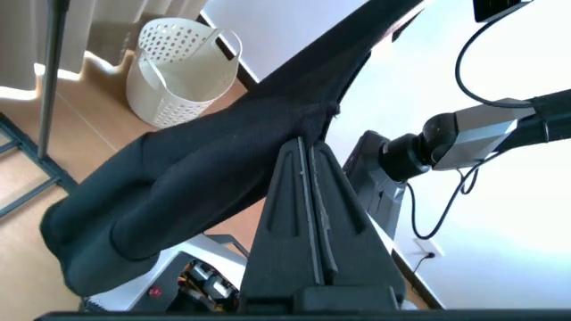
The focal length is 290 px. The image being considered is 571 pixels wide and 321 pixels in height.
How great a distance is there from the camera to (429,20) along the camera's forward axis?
1.202m

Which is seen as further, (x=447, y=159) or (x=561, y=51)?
(x=561, y=51)

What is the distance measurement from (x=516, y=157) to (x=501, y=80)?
0.398 m

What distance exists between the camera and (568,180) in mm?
1311

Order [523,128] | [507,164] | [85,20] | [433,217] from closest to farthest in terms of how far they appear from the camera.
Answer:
[523,128], [85,20], [507,164], [433,217]

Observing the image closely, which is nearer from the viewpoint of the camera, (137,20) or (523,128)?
(523,128)

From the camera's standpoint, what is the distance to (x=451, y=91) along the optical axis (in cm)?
131.1

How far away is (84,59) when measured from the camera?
1189mm

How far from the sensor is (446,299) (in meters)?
2.071

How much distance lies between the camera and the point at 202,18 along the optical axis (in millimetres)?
1615

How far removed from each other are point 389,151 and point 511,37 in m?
0.959

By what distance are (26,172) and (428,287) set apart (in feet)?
7.794

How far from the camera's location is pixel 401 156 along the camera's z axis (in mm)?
560

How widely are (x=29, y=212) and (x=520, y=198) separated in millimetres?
2079

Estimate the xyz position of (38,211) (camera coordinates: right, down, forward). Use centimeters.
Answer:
(-79.2, 16.3, 93.0)

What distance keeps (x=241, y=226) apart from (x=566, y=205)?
1563 millimetres

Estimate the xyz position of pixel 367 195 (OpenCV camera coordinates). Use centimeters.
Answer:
(15.8, 6.4, 54.5)

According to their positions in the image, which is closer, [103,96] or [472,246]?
[103,96]

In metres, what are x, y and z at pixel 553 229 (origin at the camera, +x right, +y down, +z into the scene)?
(1.386, 0.349, 1.469)

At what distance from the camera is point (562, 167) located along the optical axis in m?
1.289

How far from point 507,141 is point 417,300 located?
6.593ft

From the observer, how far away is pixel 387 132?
5.067 ft

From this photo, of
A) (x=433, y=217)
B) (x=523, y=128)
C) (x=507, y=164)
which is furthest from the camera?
(x=433, y=217)
